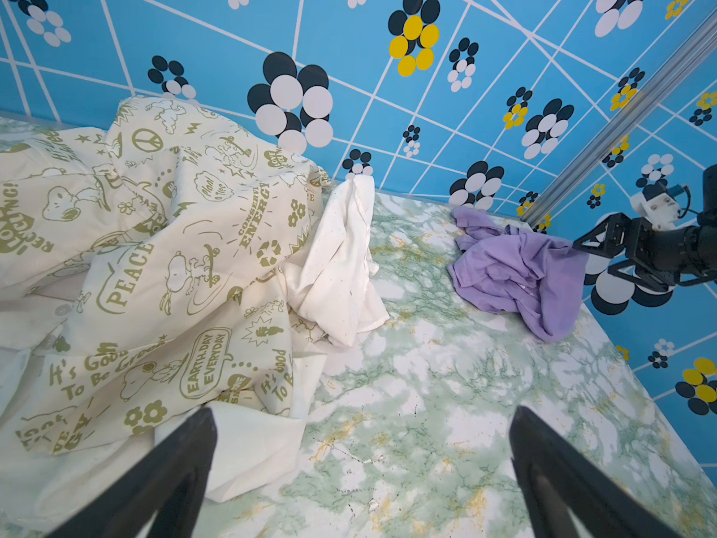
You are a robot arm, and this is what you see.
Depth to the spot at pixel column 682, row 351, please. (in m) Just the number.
0.612
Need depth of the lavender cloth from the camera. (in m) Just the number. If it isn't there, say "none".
0.595
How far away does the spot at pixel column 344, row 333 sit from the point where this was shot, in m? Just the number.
0.390
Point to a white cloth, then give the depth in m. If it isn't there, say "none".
column 341, row 270, 0.408 m
